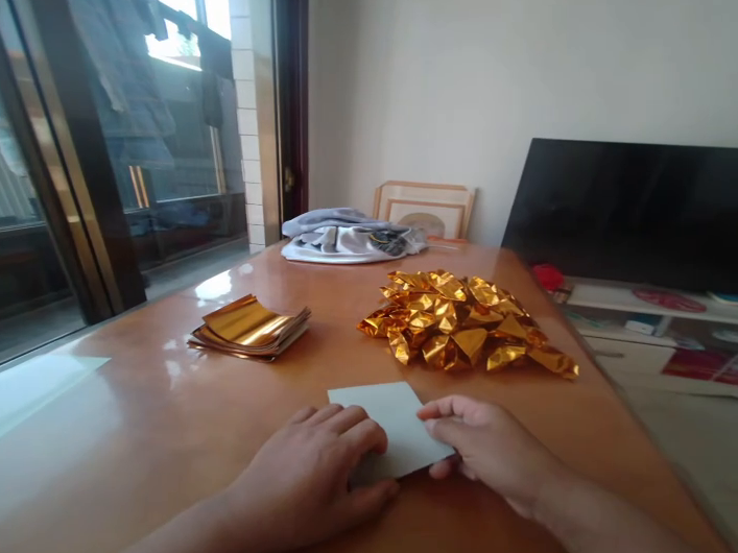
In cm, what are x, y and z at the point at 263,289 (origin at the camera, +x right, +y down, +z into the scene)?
(-58.8, 9.5, 190.1)

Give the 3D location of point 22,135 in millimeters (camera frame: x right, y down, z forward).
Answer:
(-668, -362, 646)

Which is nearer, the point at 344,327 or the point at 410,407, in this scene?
the point at 410,407

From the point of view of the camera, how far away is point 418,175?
1815 millimetres

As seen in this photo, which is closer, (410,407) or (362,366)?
(410,407)

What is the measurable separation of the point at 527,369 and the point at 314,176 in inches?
54.62

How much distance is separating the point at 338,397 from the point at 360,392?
0.028 meters

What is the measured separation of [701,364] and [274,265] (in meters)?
2.032

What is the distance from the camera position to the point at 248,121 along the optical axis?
137.2 cm

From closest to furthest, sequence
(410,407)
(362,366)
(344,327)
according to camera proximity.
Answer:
(410,407), (362,366), (344,327)

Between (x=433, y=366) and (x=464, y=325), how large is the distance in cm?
9.4

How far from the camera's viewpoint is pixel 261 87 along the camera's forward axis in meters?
1.238

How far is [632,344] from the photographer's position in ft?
4.632

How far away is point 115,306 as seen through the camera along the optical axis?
86.3cm

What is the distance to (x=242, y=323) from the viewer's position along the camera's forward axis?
0.557 metres

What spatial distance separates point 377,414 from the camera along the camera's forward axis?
0.389m

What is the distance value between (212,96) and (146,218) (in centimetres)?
155.5

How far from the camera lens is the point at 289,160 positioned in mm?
1389

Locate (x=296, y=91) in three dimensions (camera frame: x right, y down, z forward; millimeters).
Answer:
(-284, -968, 1248)

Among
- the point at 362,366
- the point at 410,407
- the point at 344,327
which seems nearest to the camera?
the point at 410,407

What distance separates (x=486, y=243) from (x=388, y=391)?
5.366 ft

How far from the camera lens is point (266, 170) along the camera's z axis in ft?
4.832
